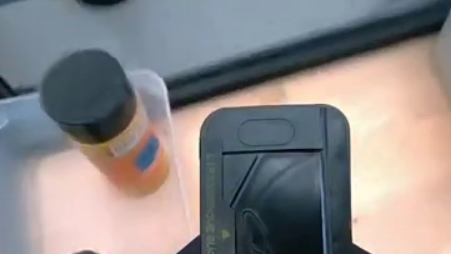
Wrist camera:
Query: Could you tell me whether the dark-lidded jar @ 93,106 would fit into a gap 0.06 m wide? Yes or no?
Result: Yes
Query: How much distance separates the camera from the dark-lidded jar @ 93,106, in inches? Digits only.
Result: 7.8
